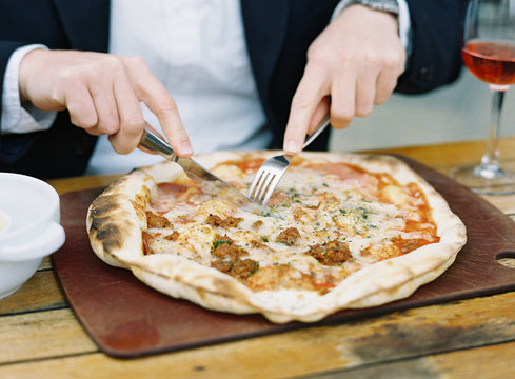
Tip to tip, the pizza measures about 0.291 metres.
